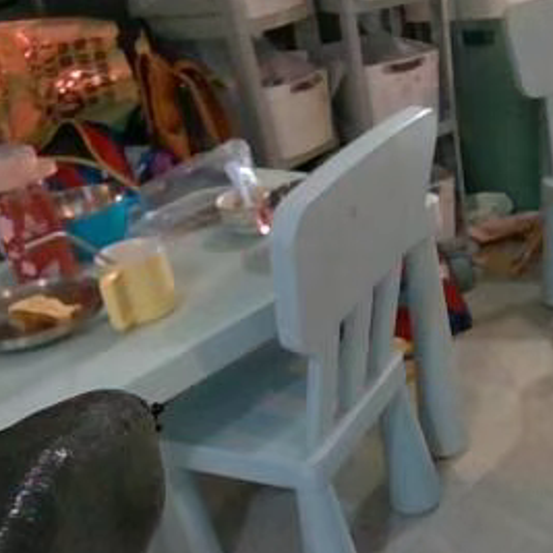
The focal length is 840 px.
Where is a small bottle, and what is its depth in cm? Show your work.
Pixel: (11, 177)
Edges: (7, 146), (36, 277)
Apparent span = √((36 − 7)² + (277 − 146)²) = 134 px
Physical span ≈ 16.3 cm
Distance = focal length × physical span / apparent span = 840 × 16.3 / 134 = 102.2 cm
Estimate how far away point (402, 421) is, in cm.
121.4
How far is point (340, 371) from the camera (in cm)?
102.3
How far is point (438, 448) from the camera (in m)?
1.36
